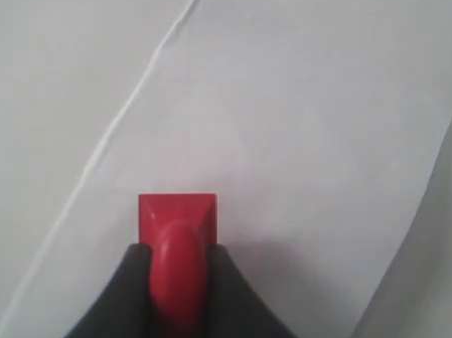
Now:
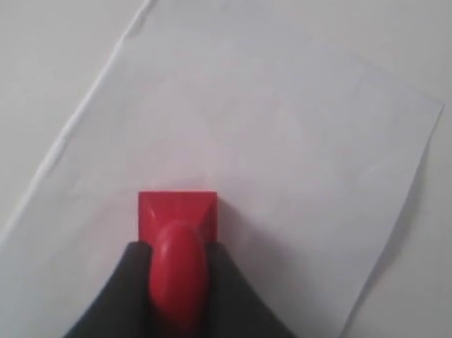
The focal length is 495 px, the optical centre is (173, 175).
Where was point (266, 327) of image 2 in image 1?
on the gripper
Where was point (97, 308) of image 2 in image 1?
on the gripper
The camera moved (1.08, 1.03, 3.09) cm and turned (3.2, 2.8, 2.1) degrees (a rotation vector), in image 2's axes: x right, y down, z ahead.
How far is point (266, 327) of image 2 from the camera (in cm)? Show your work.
Same point in image 1: it moves with the camera, so can't triangulate
Depth by eye ≈ 8.3 cm
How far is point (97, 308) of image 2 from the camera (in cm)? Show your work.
Same point in image 1: it moves with the camera, so can't triangulate
Depth by eye ≈ 9.3 cm
